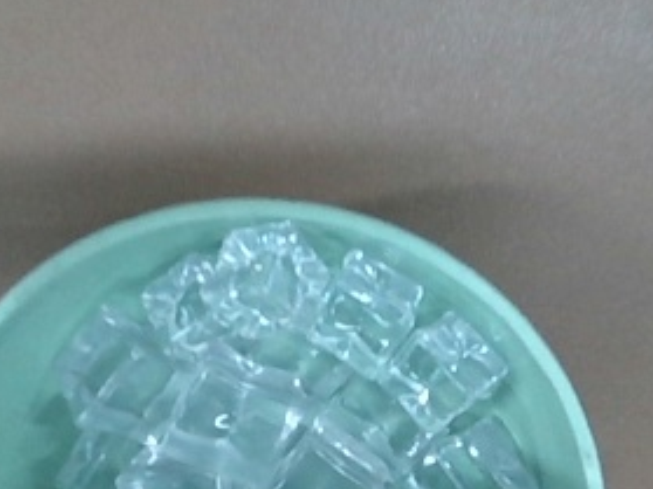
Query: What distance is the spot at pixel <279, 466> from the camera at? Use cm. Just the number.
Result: 19.2
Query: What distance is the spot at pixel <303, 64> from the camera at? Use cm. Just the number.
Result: 20.9
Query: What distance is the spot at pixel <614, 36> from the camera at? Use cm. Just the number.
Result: 20.5
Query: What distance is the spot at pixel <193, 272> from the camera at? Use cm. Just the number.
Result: 18.7
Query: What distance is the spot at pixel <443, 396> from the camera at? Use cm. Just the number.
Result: 18.6
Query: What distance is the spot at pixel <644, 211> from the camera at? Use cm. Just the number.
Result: 20.9
